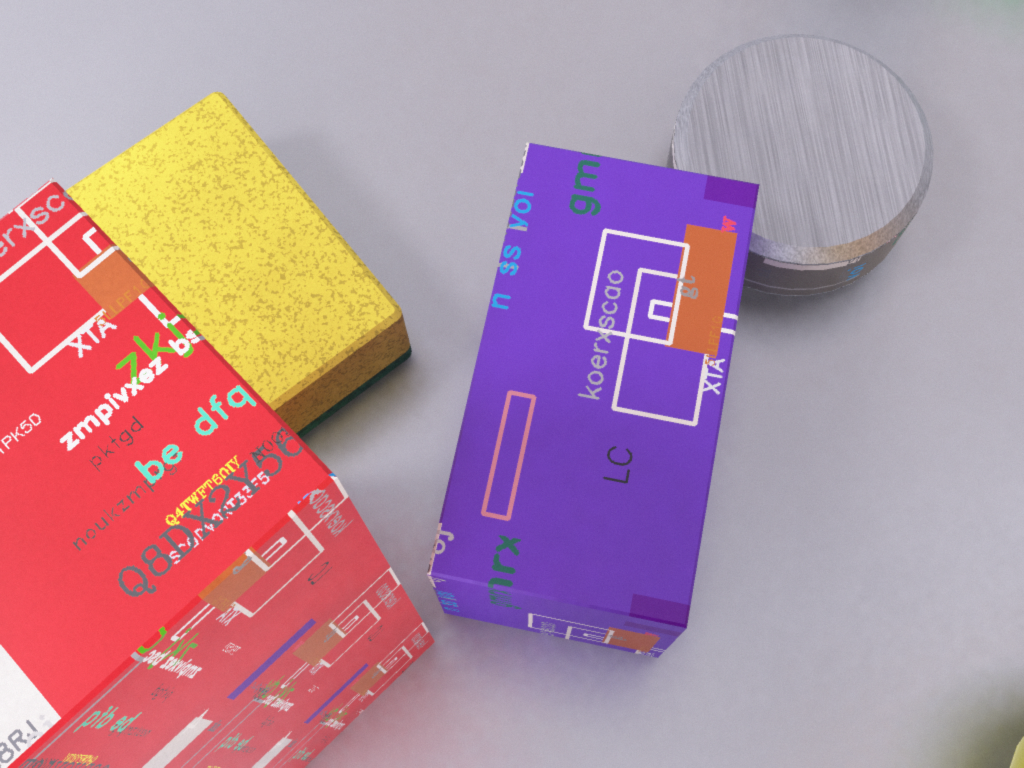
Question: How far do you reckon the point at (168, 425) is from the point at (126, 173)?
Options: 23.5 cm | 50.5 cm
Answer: 23.5 cm

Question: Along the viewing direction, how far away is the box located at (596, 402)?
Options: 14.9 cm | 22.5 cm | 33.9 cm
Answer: 33.9 cm

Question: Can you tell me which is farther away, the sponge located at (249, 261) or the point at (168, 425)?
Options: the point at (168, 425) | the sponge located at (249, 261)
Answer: the sponge located at (249, 261)

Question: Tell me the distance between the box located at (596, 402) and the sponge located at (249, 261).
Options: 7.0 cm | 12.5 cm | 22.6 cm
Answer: 12.5 cm

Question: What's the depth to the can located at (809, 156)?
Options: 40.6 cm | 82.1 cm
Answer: 40.6 cm

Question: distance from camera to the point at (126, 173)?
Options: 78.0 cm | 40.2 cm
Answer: 40.2 cm

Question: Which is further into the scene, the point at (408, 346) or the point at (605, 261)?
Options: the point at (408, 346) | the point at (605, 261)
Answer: the point at (408, 346)

